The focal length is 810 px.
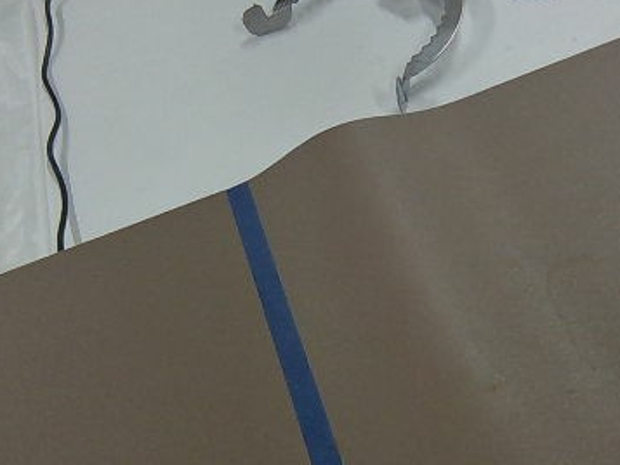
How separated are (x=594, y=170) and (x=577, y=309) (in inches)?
2.54

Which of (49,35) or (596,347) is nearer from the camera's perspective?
(596,347)

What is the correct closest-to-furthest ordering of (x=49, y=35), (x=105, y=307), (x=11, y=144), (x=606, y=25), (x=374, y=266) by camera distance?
(x=374, y=266) < (x=105, y=307) < (x=606, y=25) < (x=11, y=144) < (x=49, y=35)

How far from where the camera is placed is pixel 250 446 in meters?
0.28

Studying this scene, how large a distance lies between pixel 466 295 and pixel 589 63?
12.9cm

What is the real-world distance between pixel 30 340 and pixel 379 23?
13.14 inches

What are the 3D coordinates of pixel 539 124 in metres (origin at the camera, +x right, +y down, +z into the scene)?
(0.096, -0.045, 0.334)

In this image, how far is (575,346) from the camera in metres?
0.27

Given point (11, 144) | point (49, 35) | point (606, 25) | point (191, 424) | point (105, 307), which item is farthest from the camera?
point (49, 35)

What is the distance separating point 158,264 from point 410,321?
0.361 ft

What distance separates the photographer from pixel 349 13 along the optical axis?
571mm

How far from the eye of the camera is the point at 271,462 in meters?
0.27

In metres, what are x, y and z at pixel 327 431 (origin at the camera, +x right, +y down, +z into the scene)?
(0.006, 0.068, 0.275)

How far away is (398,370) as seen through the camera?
11.08 inches

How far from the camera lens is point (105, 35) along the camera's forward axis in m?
0.62

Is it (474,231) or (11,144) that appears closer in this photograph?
(474,231)

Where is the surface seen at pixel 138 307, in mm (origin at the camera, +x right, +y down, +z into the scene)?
(-68, 30, 327)

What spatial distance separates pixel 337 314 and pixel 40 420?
4.59 inches

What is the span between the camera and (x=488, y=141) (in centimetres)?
33.4

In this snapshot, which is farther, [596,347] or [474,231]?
[474,231]

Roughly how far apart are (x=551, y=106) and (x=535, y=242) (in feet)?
0.23

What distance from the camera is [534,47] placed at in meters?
0.51

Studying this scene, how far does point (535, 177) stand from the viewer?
12.50 inches
